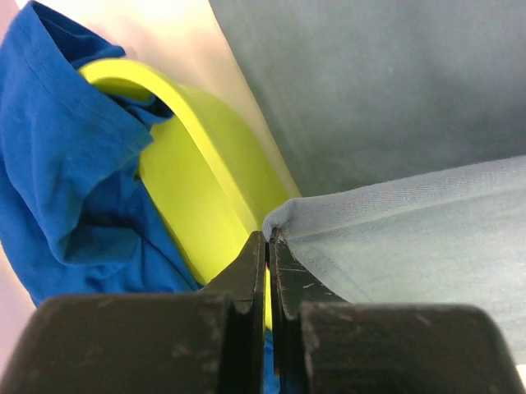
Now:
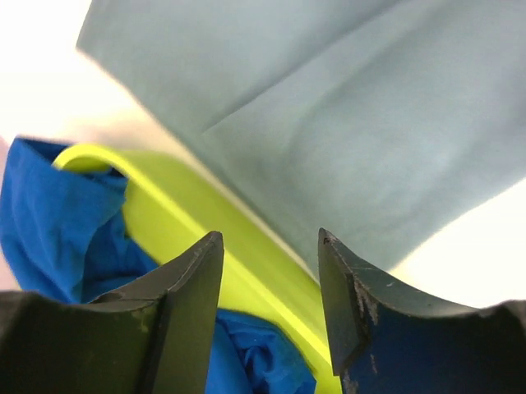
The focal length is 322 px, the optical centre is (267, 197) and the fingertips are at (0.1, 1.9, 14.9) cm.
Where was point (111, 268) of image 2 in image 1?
[107, 210]
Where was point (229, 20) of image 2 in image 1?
out of view
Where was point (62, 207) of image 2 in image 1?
[75, 135]
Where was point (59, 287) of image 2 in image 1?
[43, 232]
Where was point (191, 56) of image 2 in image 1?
out of view
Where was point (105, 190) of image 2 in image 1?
[138, 123]
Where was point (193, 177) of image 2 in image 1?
[250, 142]
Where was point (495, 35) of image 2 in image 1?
out of view
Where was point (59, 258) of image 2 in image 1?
[52, 200]
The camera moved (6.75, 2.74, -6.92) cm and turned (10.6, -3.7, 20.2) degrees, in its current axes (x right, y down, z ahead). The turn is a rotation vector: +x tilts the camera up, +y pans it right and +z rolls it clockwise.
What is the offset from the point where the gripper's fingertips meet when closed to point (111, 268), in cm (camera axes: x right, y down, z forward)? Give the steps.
Same point in image 1: (107, 210)
Lens distortion: small
Without the rotation = (107, 210) rotated by (-10.6, 3.7, -20.2) degrees = (151, 321)
Shift in y = 321 − 268 = 53 px
Pixels from centre = 321 − 197 = 124 px
Depth = (focal length × move down − pixels from centre × move ahead) / shift = (322 × 2.74 − 124 × (-6.92)) / 53 = (882.28 − (-858.08)) / 53 = 1740.36 / 53 = 32.8 cm
Right of the camera = (x − centre x) × depth / focal length = (111 − 267) × 32.8 / 322 = -15.9 cm
Down from the camera = (y − centre y) × depth / focal length = (268 − 197) × 32.8 / 322 = 7.2 cm
From the fingertips = (right, down, depth) − fingertips = (-15.9, 7.2, 32.8) − (0.1, 1.9, 14.9) = (-16.0, 5.3, 17.9) cm
Would the fingertips close on that exact spot? no
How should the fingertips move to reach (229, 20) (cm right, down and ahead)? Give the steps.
Same point in image 1: out of view, so can't triangulate
Estimated depth ≈ 23.5 cm
Right of the camera ≈ -2.8 cm
Down from the camera ≈ -13.1 cm
From the fingertips = (right, down, depth) − fingertips = (-2.8, -13.1, 23.5) − (0.1, 1.9, 14.9) = (-2.9, -15.0, 8.6) cm
Would the fingertips close on that exact spot? no
